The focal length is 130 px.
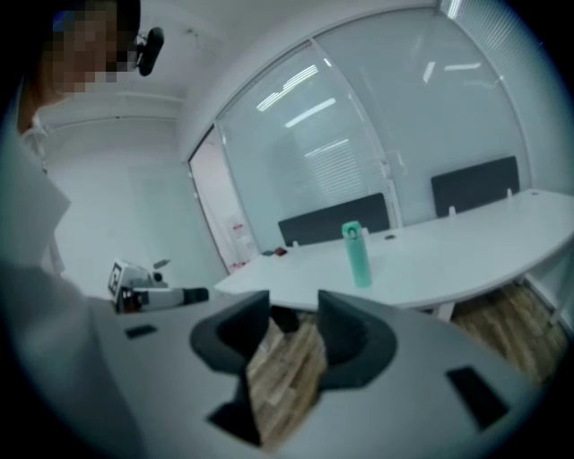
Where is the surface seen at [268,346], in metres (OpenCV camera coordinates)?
(-0.183, 1.087, 0.970)

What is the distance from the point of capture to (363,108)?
2.027ft

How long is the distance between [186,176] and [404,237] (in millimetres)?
2681

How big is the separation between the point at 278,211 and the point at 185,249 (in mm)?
1476

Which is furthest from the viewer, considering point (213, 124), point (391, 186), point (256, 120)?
point (213, 124)

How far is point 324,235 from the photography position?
963 mm

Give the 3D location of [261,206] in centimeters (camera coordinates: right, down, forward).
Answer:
(-25.5, -17.7, 122.8)

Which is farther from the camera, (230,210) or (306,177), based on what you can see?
(230,210)

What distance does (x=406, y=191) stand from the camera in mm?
649

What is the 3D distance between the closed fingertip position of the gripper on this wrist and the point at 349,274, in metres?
0.510

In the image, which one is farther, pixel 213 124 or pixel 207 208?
pixel 207 208

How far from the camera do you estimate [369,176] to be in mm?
734

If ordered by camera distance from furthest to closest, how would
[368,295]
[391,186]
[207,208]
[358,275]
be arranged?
[207,208]
[391,186]
[358,275]
[368,295]

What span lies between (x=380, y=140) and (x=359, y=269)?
2.514 ft

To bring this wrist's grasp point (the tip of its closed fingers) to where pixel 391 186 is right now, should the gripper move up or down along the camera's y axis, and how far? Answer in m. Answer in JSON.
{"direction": "up", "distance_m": 0.290}

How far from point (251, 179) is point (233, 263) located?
1.765 meters

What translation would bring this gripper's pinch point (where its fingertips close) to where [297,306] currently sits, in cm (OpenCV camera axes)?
(3.9, 25.3, 36.3)

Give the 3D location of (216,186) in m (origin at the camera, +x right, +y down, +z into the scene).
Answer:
(-1.222, -0.672, 2.078)

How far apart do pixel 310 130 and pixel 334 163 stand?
0.985 feet

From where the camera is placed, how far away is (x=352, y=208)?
32.03 inches

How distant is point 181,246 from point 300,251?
5.424ft

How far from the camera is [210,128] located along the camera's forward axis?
4.450ft

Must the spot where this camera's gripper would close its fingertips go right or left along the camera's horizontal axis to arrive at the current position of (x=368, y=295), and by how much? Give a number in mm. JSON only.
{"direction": "right", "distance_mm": 261}

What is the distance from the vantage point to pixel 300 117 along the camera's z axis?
2.728 feet

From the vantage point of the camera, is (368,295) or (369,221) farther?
(369,221)

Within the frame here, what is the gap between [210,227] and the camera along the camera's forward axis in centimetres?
194.3

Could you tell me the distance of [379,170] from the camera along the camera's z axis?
69.5cm
